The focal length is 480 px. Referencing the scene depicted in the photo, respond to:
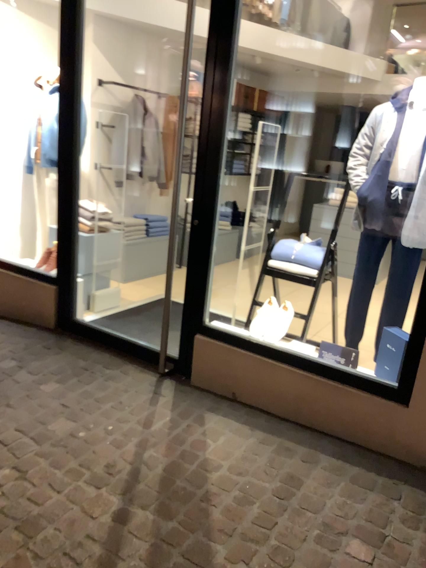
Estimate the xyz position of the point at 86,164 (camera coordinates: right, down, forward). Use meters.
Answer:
(-1.15, -1.04, 4.35)

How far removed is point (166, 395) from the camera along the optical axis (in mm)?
2660

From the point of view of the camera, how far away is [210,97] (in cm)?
241

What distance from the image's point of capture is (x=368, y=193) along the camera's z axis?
257 centimetres

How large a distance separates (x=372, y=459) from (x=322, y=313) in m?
2.43

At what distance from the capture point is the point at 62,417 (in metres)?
2.41

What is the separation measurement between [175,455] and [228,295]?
2.73 m

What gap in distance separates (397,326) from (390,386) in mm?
419

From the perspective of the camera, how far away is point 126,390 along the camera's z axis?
8.80 ft

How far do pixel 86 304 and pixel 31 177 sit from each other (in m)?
1.13

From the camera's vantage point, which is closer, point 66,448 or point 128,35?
point 66,448

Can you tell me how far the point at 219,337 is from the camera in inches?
107

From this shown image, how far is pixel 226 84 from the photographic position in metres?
2.41

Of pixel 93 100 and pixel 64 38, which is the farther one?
pixel 93 100

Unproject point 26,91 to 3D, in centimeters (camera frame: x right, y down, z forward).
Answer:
(-153, -154, 392)

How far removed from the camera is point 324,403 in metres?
2.38

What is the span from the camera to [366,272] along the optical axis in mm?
2715

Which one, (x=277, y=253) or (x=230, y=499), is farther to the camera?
(x=277, y=253)

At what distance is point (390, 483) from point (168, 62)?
174 inches

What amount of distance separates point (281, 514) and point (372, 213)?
1600 mm

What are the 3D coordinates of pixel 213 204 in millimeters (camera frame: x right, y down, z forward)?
(4, -399, 2572)

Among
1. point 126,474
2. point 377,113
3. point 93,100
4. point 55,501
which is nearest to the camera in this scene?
point 55,501

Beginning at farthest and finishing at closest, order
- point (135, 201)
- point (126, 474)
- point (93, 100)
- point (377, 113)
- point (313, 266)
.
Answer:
1. point (135, 201)
2. point (93, 100)
3. point (313, 266)
4. point (377, 113)
5. point (126, 474)
